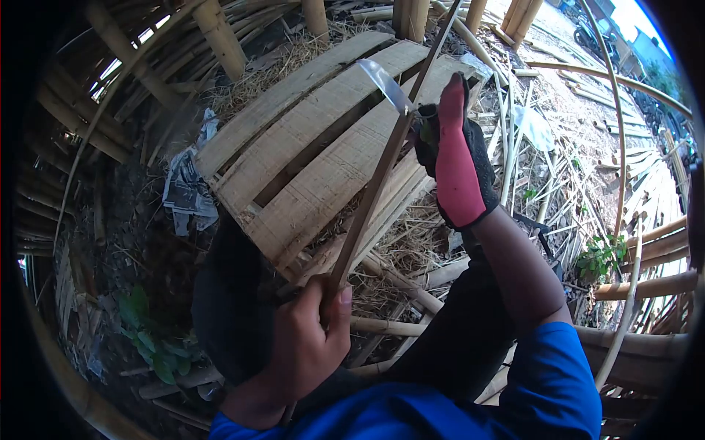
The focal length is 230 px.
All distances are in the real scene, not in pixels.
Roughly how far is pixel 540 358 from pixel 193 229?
40.49 inches

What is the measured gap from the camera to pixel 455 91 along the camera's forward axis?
0.16 metres

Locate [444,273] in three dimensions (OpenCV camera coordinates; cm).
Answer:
(26.6, 18.2, 66.2)

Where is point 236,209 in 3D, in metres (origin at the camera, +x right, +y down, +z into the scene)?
(-0.199, -0.011, 0.322)

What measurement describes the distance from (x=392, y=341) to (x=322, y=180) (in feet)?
1.90

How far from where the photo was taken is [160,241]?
0.69m

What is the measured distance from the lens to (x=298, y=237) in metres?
0.30

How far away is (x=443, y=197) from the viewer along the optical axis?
0.22 meters

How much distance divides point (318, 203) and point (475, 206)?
20.6 centimetres

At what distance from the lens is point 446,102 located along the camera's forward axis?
0.17m

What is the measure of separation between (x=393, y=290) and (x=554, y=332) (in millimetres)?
465

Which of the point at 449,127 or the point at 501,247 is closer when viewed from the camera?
the point at 449,127

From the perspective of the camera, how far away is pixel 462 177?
18.5 centimetres

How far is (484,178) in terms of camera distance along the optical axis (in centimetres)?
18.8

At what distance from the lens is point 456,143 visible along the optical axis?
173mm

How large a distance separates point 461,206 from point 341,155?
0.685 ft

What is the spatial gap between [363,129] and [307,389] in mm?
376

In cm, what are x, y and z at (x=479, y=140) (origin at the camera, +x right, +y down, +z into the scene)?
(11.5, -7.3, 18.8)

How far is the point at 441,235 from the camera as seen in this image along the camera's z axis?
74.2cm
